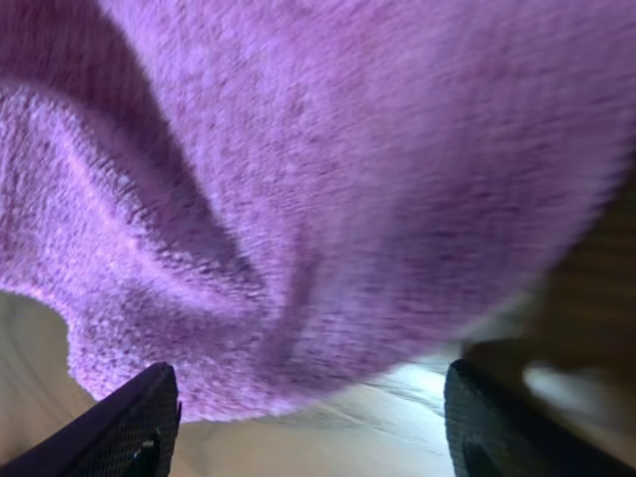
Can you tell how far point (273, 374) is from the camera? 130 millimetres.
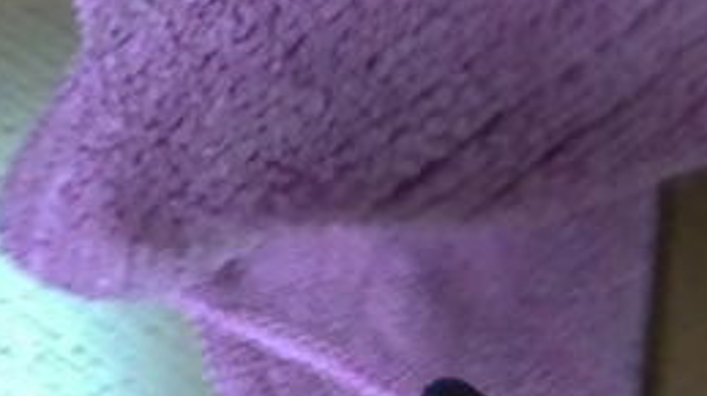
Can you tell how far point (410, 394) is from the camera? 176 millimetres.
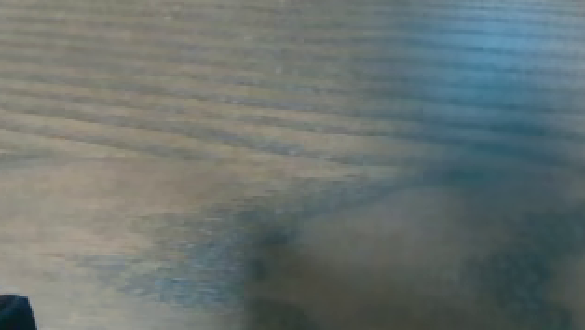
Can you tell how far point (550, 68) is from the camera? 204 millimetres.
